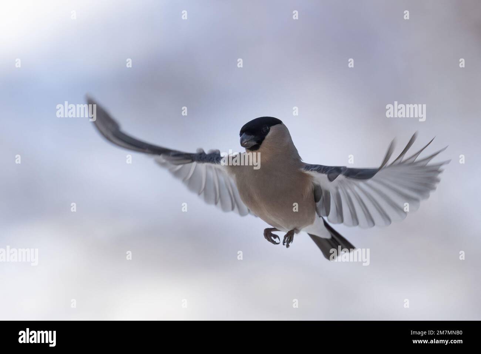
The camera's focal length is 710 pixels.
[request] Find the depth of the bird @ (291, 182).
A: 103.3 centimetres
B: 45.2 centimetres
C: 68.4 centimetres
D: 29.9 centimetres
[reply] B
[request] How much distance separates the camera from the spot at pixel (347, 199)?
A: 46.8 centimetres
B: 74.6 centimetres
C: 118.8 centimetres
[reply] A
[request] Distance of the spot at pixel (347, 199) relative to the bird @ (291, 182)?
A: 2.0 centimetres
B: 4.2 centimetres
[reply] B
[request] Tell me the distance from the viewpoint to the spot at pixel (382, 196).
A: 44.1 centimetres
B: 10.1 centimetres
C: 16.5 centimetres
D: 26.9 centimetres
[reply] A
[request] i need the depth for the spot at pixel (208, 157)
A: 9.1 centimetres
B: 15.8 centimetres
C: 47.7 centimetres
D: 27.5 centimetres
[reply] C
